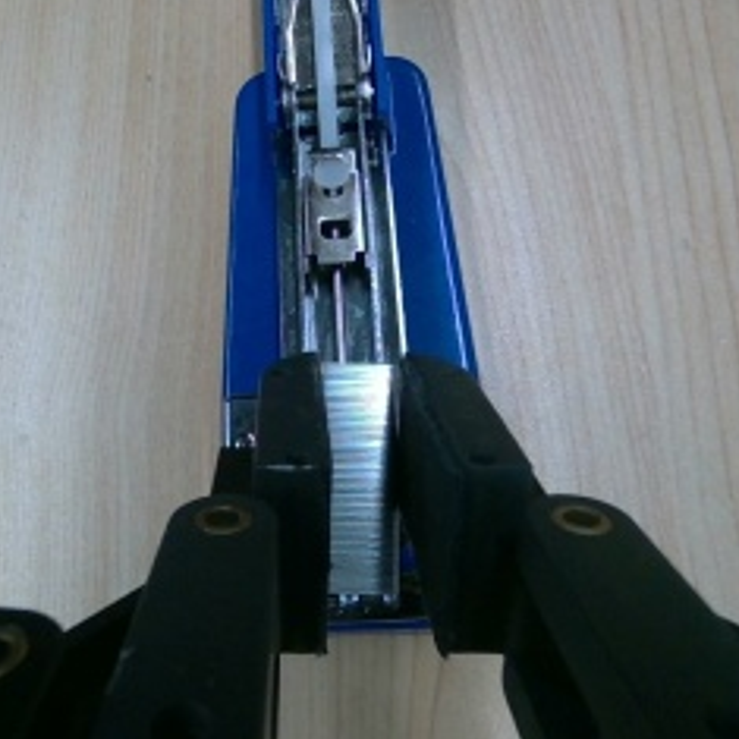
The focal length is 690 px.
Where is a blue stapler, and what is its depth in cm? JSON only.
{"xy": [344, 294], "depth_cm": 13.6}
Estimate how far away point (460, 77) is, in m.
0.18
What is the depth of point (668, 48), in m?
0.17
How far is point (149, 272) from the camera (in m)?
0.17
